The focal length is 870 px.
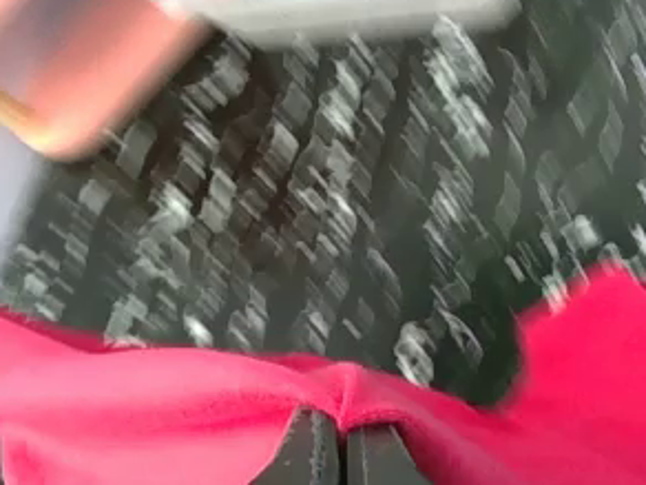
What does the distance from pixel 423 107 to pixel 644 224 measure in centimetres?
22.4

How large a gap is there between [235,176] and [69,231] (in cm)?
21.6

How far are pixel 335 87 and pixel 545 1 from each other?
199mm

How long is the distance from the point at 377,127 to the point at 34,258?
417 mm

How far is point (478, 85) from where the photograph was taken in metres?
0.709

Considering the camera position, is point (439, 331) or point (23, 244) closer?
point (439, 331)

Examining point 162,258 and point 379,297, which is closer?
point 379,297

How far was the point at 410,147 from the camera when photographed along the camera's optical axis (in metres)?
0.721

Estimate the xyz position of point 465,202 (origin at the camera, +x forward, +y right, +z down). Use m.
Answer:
(0.667, 0.110, -0.030)

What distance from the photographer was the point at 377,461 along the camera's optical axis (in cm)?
10.4

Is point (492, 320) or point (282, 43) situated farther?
point (282, 43)

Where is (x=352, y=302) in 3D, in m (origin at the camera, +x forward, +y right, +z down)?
(0.687, 0.024, 0.048)

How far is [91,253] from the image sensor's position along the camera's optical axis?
88.8cm

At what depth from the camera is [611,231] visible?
0.593 metres

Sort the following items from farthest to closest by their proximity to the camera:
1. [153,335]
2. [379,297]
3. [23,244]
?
[23,244] > [153,335] > [379,297]

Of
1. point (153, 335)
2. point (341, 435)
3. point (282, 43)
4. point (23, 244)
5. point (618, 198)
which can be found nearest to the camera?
point (341, 435)

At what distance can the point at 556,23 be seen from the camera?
69.3 centimetres

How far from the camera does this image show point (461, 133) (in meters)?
0.698

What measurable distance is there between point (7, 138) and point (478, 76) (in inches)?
22.31

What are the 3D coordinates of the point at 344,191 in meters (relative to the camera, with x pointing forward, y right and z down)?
(0.739, 0.018, -0.042)

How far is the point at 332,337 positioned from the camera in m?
0.683

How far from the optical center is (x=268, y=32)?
0.840 metres

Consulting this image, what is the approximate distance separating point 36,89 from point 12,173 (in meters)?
0.100
